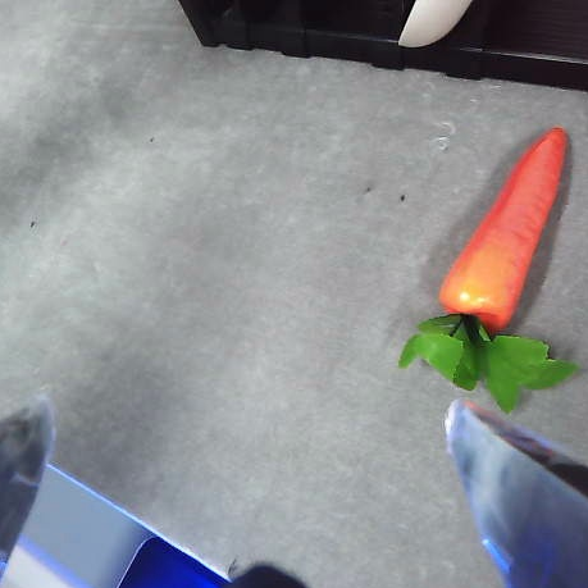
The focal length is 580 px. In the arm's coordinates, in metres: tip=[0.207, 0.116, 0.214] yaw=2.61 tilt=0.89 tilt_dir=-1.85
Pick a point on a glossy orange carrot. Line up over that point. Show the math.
Glossy orange carrot: at (505, 236)
Where the gripper would land: (364, 528)
Gap right in the image ~ 0.091 m
Gap up in the image ~ 0.143 m
Image right, in the arm's axes = (cos(yaw), sin(yaw)) = (cos(2.61), sin(2.61)) = (-0.862, 0.507)
Image up, in the arm's axes = (-sin(yaw), cos(yaw)) = (-0.507, -0.862)
Move = gap right * image right + gap up * image up = 0.091 * (-0.862, 0.507) + 0.143 * (-0.507, -0.862) = (-0.151, -0.077) m
Target = tip + move = (0.207, 0.116) + (-0.151, -0.077) = (0.056, 0.039) m
Distance to move = sqrt((-0.151)**2 + (-0.077)**2) = 0.169 m
Lined up to begin with (within 0.02 m)? 0.169 >= 0.02, so no
